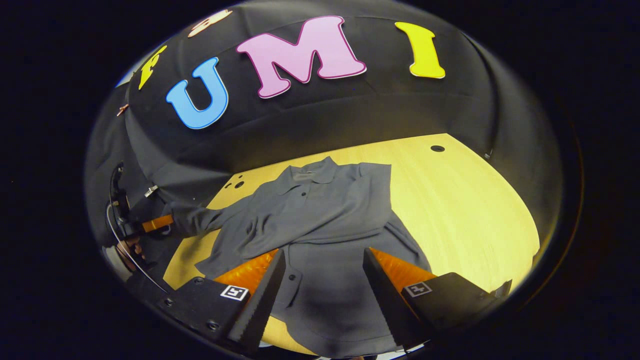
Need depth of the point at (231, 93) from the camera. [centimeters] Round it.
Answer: It's about 40 cm away.
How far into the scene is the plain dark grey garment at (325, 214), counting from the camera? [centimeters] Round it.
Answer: Roughly 35 cm.
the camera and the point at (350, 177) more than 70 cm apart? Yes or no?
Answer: No
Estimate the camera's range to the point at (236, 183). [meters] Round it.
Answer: The depth is 0.69 m.
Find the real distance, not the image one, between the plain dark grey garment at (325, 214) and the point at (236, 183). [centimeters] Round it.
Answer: My estimate is 54 cm.
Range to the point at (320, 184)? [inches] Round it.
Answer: About 19 in from the camera.
